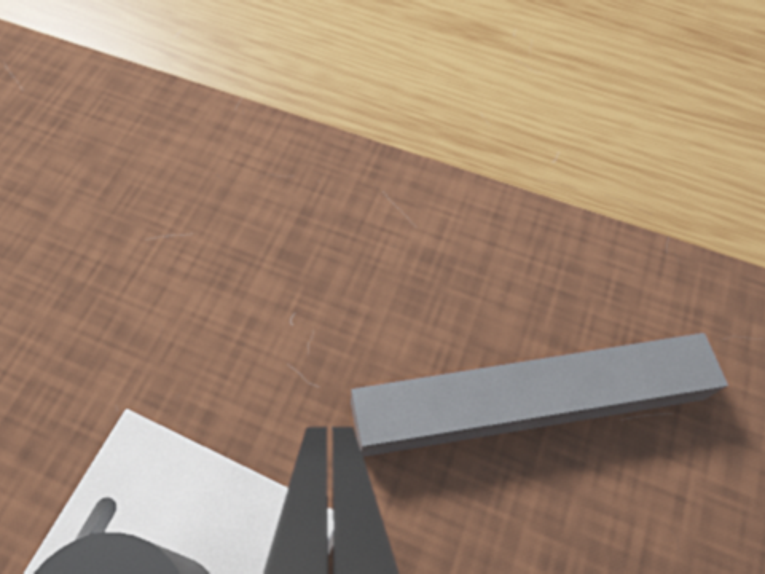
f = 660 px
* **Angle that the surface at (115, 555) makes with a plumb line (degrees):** 90
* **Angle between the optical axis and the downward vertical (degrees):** 27
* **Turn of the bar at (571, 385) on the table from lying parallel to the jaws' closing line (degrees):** 9
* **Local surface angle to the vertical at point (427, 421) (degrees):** 90
